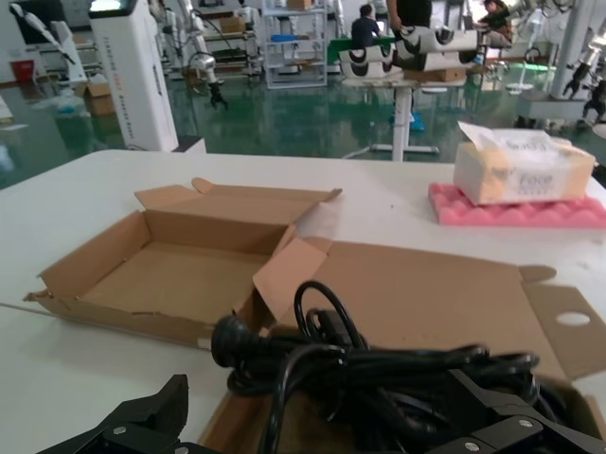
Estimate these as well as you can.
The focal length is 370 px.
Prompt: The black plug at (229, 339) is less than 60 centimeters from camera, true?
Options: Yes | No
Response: Yes

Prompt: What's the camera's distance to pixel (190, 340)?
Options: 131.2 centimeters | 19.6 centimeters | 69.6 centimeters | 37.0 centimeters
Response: 37.0 centimeters

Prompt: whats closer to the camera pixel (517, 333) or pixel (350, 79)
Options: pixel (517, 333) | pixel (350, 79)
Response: pixel (517, 333)

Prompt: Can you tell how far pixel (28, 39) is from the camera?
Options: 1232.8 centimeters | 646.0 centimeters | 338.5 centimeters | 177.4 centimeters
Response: 646.0 centimeters

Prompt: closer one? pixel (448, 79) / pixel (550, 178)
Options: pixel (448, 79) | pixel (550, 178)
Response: pixel (550, 178)

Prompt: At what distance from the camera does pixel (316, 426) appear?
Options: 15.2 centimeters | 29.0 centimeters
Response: 29.0 centimeters

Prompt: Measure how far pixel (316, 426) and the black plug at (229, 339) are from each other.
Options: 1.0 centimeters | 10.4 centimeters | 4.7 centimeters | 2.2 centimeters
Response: 10.4 centimeters

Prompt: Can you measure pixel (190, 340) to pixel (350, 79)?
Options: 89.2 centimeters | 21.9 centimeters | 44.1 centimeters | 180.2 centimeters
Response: 180.2 centimeters

